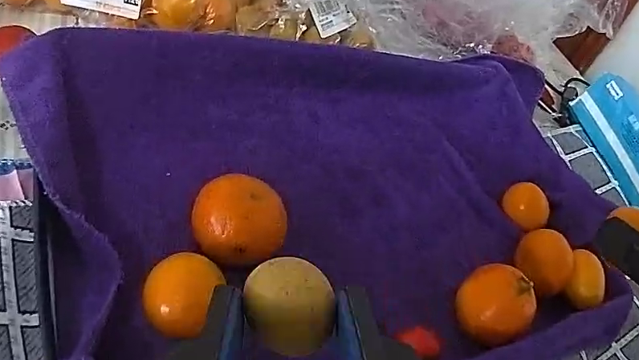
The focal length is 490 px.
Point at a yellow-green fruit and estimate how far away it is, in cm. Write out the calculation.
Position in the image: (289, 300)
Edges: (288, 256), (288, 355)
Apparent size = 355 − 256 = 99 px
Real size ≈ 2.5 cm
Depth = focal length × real size / apparent size = 490 × 2.5 / 99 = 12.4 cm
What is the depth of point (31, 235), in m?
0.196
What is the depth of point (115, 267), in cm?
17.9
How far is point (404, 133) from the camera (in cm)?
32.0
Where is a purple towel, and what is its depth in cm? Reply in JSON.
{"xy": [392, 158], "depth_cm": 30.1}
